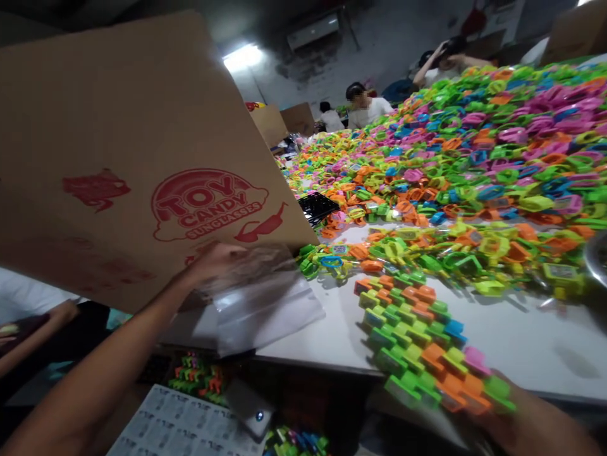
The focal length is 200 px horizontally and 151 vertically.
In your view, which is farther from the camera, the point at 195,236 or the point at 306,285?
the point at 306,285

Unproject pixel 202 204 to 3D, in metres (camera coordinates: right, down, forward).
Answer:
(-0.223, -0.069, 0.428)

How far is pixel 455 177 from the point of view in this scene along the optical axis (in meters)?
0.65

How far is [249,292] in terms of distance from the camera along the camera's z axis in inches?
22.80

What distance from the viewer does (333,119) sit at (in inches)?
167.54

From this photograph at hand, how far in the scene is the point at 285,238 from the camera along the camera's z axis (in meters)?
0.57

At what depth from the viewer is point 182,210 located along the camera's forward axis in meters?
0.42

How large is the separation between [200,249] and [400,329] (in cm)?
46.9

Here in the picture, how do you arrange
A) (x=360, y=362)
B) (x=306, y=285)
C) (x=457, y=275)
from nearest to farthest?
1. (x=360, y=362)
2. (x=457, y=275)
3. (x=306, y=285)

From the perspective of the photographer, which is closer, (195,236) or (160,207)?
(160,207)

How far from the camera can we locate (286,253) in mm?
544

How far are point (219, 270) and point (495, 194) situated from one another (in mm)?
801

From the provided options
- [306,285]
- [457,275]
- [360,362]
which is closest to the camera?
[360,362]

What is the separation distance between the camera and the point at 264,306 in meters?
0.54

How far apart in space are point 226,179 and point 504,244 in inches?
23.82

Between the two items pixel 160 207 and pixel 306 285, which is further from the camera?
pixel 306 285

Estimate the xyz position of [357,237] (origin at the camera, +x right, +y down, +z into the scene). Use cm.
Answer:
(19.1, 4.5, 71.4)

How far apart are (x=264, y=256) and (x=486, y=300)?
1.659ft

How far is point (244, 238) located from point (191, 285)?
8.02 inches

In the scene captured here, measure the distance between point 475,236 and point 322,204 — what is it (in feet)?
1.41

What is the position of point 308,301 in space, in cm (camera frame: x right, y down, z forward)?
(1.0, 25.7, 51.9)

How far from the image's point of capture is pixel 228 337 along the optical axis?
0.48 meters

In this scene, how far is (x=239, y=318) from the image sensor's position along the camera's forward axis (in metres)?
0.52
